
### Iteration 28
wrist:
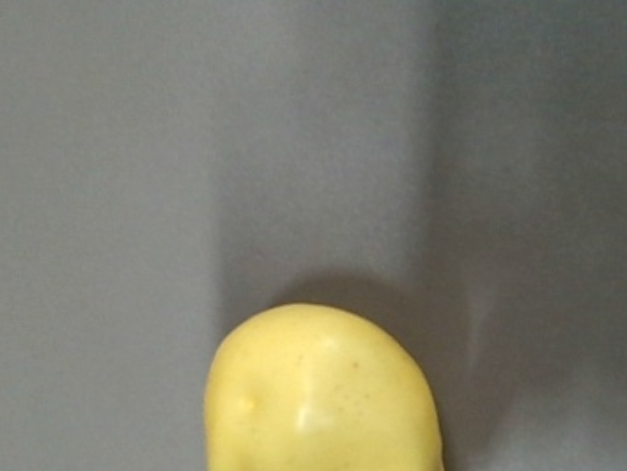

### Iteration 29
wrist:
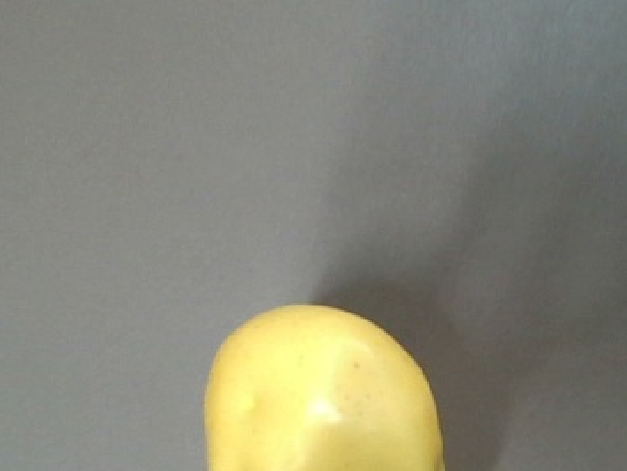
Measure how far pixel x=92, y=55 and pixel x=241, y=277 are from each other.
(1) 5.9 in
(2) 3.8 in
2
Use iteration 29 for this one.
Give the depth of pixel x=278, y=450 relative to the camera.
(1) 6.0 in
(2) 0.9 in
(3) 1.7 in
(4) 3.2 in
1
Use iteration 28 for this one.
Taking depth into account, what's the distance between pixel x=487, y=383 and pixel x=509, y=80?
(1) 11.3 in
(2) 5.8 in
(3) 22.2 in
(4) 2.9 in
4
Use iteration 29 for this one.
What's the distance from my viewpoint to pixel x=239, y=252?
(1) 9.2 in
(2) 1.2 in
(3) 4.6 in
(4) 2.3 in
1
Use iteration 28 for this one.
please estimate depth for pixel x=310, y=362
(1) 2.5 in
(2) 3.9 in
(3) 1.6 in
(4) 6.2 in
4
